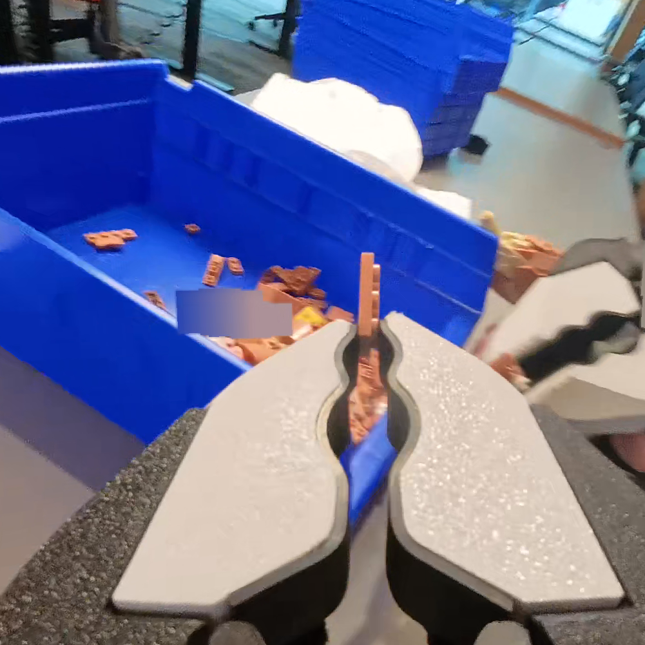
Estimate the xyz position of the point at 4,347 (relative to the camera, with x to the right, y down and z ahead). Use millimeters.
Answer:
(-165, 17, 294)

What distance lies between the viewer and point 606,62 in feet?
14.97

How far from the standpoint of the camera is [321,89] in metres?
0.69

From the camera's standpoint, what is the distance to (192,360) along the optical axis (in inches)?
7.86

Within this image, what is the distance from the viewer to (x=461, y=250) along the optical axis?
1.114 ft

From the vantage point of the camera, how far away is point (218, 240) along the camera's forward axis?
1.402ft

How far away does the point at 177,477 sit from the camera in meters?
0.08

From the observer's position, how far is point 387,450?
9.31 inches

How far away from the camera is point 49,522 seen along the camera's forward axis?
8.99 inches

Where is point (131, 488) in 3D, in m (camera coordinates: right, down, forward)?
(-0.028, 0.026, 0.081)

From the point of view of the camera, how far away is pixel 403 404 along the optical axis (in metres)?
0.10
